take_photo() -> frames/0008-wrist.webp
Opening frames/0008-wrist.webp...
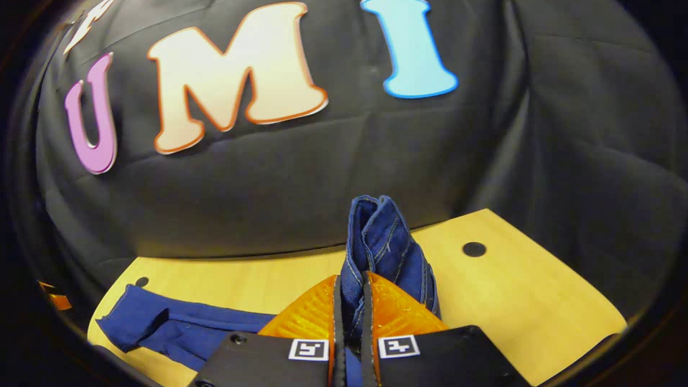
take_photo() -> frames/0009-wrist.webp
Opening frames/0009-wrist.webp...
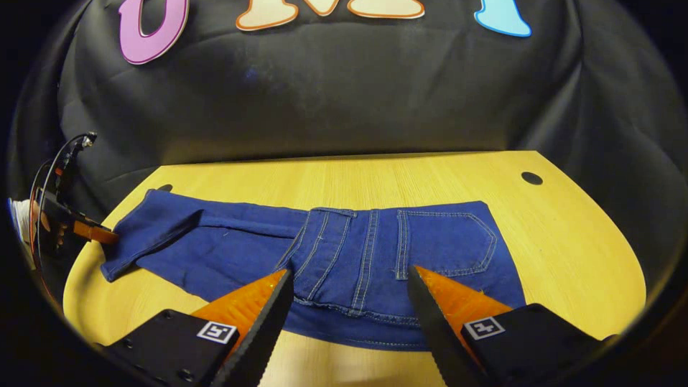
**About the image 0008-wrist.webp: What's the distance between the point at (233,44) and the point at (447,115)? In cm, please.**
~44.5 cm

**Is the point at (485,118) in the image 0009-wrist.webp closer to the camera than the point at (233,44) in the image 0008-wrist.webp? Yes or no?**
no

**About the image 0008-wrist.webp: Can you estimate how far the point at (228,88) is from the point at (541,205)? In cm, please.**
~89.7 cm

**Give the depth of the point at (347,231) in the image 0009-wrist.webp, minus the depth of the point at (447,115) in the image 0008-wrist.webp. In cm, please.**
-10.8 cm

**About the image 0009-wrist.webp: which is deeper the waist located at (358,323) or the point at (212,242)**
the point at (212,242)

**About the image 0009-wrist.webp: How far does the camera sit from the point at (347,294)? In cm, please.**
~21.0 cm

